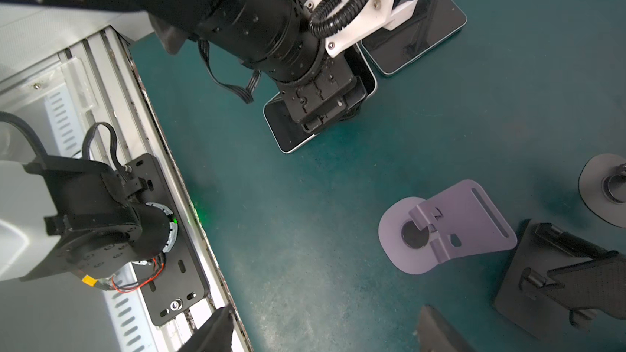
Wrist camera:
Suppose a robot must pull the lilac phone stand at <454, 225>, not push it, so it ends up further off-centre in the image. Which side of the lilac phone stand at <454, 225> should the gripper hold, right or left?
(a) left (b) right
Answer: b
If a marble started at the round grey phone stand at <610, 197> and rolled straight toward the right edge of the photo, would it cross the photo's centre line?
(a) yes (b) no
Answer: b
